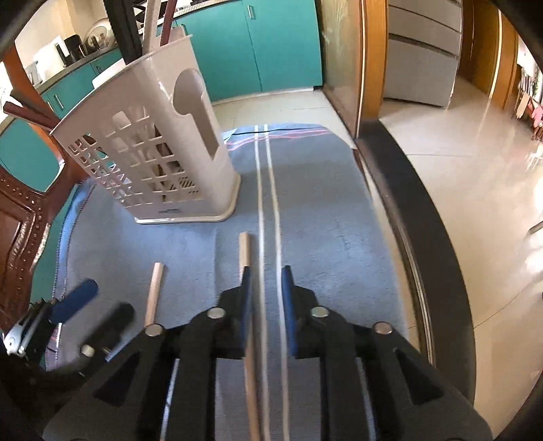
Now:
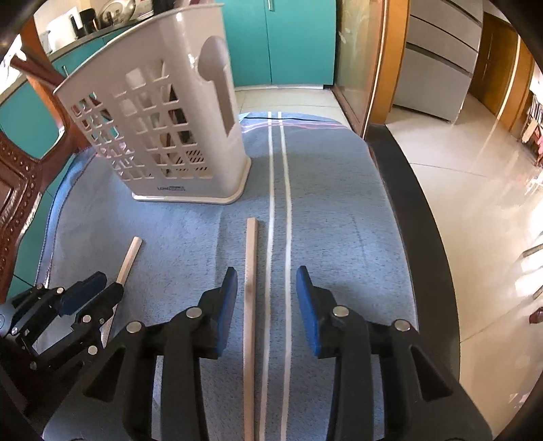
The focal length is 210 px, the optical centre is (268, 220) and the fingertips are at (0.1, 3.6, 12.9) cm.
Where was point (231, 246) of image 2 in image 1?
[227, 260]
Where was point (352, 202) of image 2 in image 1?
[336, 208]
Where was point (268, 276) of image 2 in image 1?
[262, 285]
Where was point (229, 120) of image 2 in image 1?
[212, 144]
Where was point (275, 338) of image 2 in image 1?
[271, 340]
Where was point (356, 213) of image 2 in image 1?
[341, 219]
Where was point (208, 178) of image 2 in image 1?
[201, 200]
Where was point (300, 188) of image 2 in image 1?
[287, 200]
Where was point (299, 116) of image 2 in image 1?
[284, 126]
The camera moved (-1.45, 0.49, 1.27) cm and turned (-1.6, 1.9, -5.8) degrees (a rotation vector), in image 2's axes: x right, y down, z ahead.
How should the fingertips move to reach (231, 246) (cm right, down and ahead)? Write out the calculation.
Same point in image 1: (227, 260)
Lens distortion: small
With the camera's turn undone = (227, 260) rotated by (1.6, -1.9, 5.8) degrees = (216, 250)
Shift in x = 216 − 231 = -15 px
Pixels from centre = 216 − 268 = -52 px
Depth = (focal length × move right − pixels from centre × move ahead) ÷ shift = (210 × (-1.45) − (-52) × 1.27) ÷ (-15) = (-304.5 − (-66.04)) ÷ (-15) = -238.46 ÷ (-15) = 15.9 cm
Right of the camera = (x − centre x) × depth ÷ focal length = (231 − 268) × 15.9 ÷ 210 = -2.8 cm
Down from the camera = (y − centre y) × depth ÷ focal length = (246 − 220) × 15.9 ÷ 210 = 2.0 cm
Offset = (right, down, depth) − fingertips = (-2.8, 2.0, 15.9) − (0.1, 3.6, 12.9) = (-2.9, -1.6, 3.0) cm
Between the fingers? no
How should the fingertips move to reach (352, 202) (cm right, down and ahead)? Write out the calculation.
Same point in image 1: (336, 208)
Lens distortion: too large to triangulate
Depth by eye ≈ 15.7 cm
Right of the camera ≈ 6.6 cm
Down from the camera ≈ -1.4 cm
Offset = (right, down, depth) − fingertips = (6.6, -1.4, 15.7) − (0.1, 3.6, 12.9) = (6.5, -5.0, 2.8) cm
Between the fingers? no
